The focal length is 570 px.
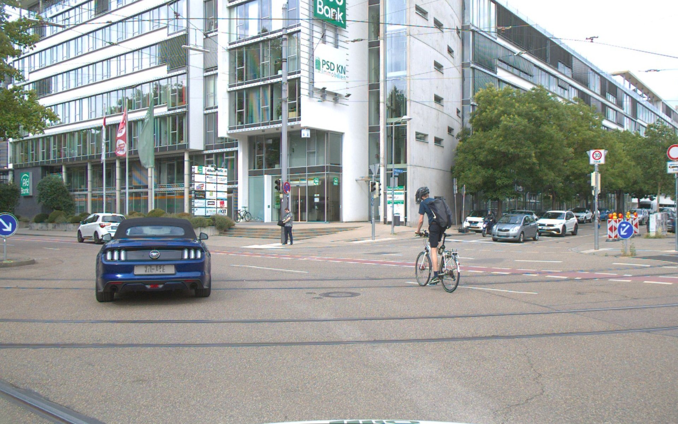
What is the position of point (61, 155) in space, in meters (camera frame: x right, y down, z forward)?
(-32.00, -5.67, 64.56)

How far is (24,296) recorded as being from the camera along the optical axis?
34.6 feet

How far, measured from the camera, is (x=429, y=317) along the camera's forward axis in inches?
318

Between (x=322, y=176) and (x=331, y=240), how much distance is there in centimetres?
1141

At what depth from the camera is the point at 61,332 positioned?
23.7 feet

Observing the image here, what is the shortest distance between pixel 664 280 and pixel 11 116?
24.5 meters

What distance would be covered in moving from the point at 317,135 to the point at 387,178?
6001 millimetres

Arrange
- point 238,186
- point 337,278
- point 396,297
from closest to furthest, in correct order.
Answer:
point 396,297
point 337,278
point 238,186

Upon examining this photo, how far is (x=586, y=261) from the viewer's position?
17526 mm

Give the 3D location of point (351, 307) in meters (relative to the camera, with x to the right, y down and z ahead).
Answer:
(0.11, 1.51, 9.15)

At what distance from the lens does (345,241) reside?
101 feet

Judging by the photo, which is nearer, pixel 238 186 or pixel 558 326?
pixel 558 326

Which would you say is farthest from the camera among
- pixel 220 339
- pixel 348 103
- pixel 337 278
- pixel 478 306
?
pixel 348 103

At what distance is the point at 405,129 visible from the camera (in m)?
43.6

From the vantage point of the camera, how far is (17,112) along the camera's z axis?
2427 centimetres

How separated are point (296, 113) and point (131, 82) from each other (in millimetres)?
22319

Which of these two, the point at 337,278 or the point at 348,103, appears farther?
the point at 348,103

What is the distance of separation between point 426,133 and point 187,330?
3623cm

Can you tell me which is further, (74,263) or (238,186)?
(238,186)

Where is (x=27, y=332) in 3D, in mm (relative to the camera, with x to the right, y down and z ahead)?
(-4022, 1493, 7231)

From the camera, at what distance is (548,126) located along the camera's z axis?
137 feet

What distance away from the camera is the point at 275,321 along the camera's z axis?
7886 millimetres

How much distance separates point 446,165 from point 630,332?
39.0m
